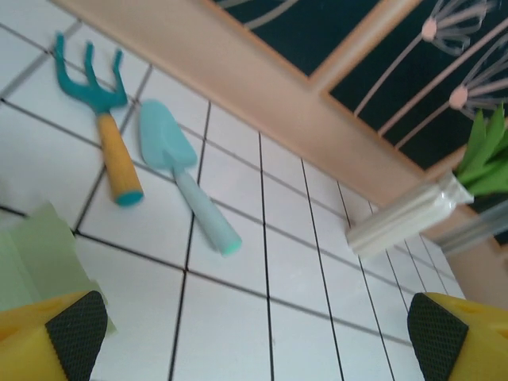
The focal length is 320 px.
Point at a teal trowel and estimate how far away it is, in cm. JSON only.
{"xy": [167, 150], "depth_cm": 35.3}
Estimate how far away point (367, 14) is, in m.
0.450
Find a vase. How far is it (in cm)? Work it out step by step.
Pixel: (427, 204)
Edges: (350, 246), (462, 185)
Span in the image = sqrt((462 - 350)**2 + (246 - 185)**2) = 128 px
Real span ~ 18.1 cm
Distance = focal length * real span / span in the image = 320 * 18.1 / 128 = 45.2 cm
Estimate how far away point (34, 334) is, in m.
0.066
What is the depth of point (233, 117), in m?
0.517
